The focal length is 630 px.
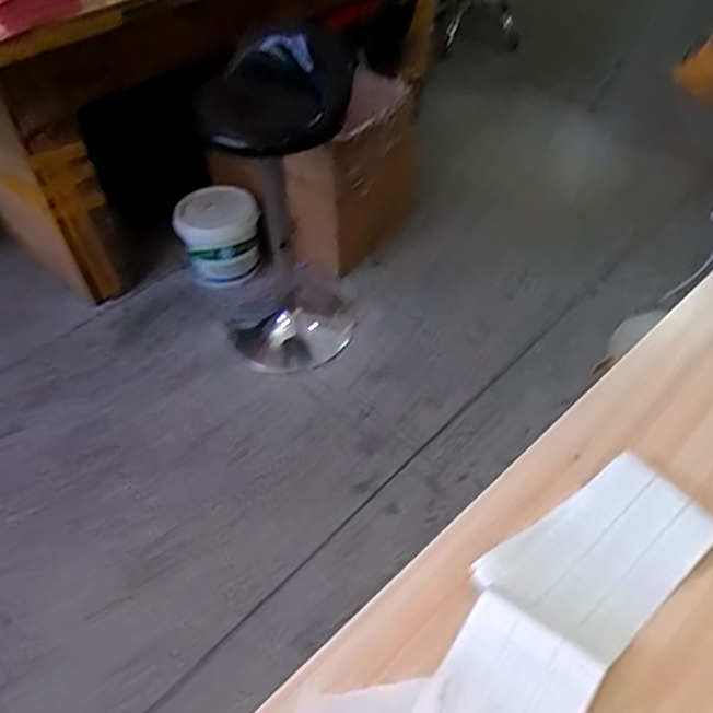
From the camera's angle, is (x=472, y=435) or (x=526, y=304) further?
(x=526, y=304)

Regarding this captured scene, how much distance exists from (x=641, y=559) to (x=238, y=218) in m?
1.51

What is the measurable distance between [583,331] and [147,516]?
4.127 ft

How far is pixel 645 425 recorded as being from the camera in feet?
2.14

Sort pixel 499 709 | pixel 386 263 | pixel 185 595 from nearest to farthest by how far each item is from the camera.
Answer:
pixel 499 709 → pixel 185 595 → pixel 386 263

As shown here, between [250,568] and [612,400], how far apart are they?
950 millimetres

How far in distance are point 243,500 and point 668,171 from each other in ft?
5.22

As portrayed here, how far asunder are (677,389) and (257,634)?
0.98m

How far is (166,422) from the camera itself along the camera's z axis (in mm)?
1647

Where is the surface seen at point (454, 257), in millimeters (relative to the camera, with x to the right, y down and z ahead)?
(313, -316, 2006)

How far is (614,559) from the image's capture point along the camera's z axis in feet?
1.83

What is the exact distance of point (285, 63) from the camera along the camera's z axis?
4.794ft

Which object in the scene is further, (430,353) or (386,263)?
(386,263)

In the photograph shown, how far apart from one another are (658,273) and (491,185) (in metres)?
0.68

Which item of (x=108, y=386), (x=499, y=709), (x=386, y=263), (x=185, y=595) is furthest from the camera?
(x=386, y=263)

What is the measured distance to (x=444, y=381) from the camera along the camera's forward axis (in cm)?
167.3

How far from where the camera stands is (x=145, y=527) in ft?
4.68

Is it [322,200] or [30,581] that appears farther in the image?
[322,200]

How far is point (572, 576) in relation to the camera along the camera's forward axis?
54.8 centimetres

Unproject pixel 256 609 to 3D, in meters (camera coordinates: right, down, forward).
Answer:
(-0.209, 0.530, 1.313)

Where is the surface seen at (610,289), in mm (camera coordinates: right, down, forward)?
(762, -202, 1881)

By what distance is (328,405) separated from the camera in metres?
1.64

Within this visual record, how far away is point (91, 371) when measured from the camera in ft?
5.80
